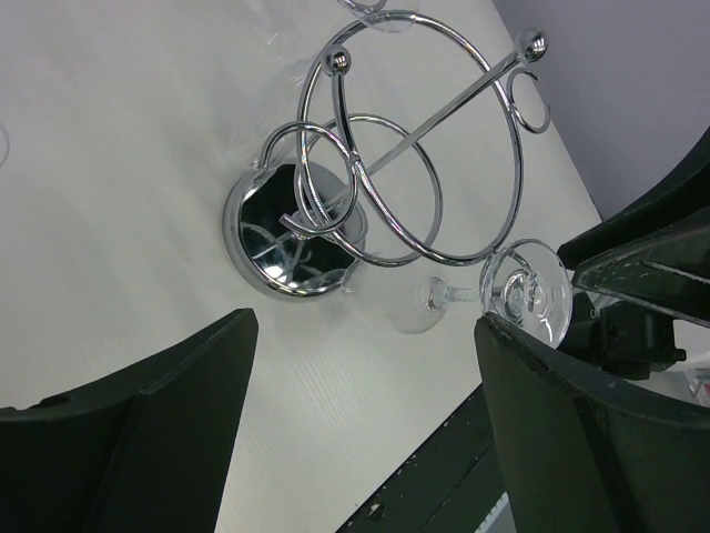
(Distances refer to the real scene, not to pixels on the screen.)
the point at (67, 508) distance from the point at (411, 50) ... 62.3 centimeters
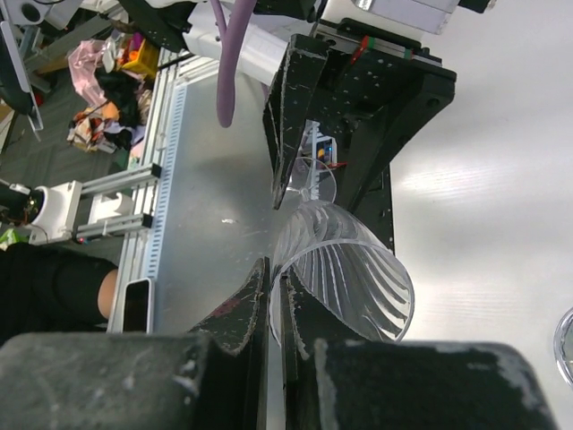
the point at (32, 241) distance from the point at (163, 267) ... 42.6 centimeters
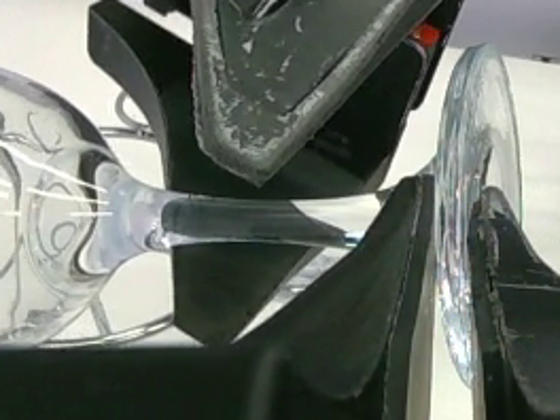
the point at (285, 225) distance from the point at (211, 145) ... 6.3 centimeters
